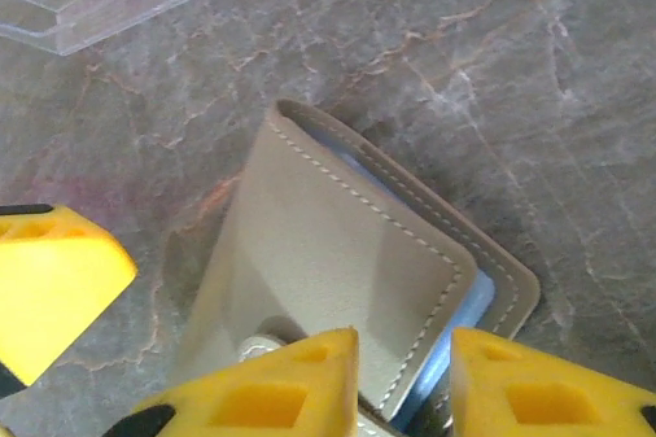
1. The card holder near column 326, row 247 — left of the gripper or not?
Yes.
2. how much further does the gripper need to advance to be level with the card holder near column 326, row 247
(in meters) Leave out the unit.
0.022
